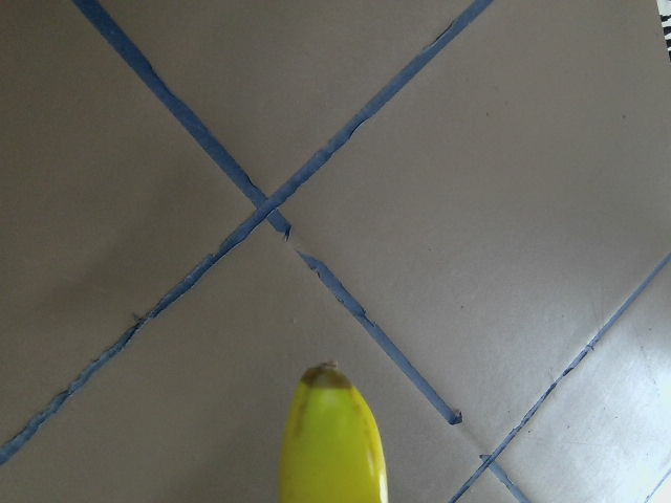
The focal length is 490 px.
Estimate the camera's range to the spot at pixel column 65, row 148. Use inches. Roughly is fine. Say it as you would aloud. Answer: Eleven inches
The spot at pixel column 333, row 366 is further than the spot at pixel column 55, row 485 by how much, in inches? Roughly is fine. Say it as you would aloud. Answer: Three inches
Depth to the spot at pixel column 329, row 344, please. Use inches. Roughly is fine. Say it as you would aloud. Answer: Fifteen inches
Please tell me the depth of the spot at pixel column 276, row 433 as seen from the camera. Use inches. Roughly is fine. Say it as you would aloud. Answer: Fifteen inches
